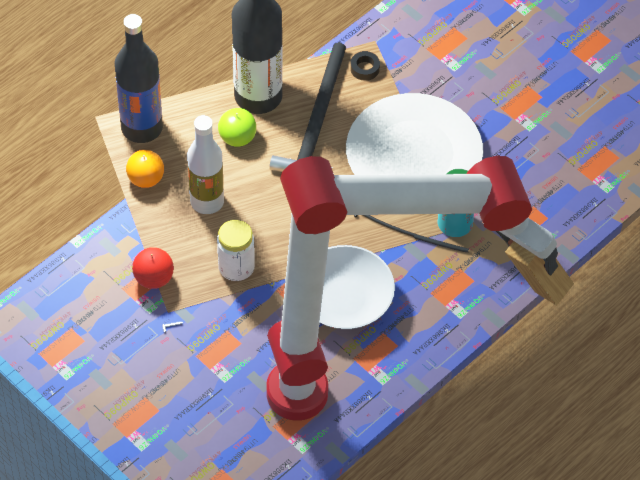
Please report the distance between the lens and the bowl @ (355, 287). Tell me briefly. Estimated at 13.6 ft.
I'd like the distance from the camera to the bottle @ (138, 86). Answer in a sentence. Its depth is about 13.7 ft.
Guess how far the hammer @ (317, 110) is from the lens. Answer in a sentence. Its depth is about 14.2 ft.
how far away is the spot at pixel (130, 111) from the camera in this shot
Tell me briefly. Estimated at 13.9 ft.
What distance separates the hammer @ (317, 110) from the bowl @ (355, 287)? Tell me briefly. Approximately 1.2 ft.
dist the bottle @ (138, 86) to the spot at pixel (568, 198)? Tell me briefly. Estimated: 2.6 ft.
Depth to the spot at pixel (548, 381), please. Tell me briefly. Somewhere near 16.3 ft.
